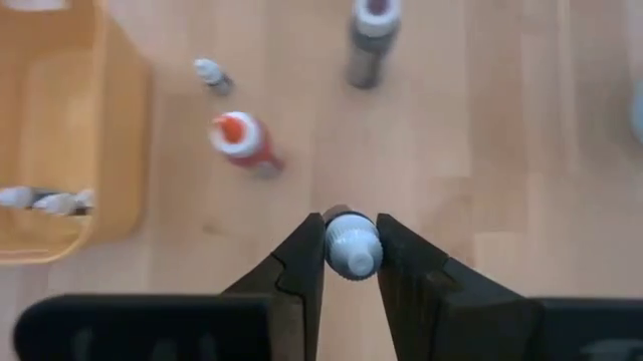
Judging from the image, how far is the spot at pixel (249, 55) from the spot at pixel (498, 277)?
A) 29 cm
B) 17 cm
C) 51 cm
A) 29 cm
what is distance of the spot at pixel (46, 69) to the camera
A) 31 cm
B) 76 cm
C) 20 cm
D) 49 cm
A) 31 cm
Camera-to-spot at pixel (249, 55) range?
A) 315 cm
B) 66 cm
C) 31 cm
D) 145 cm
C) 31 cm
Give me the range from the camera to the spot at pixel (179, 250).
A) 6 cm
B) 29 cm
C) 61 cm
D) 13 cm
B) 29 cm
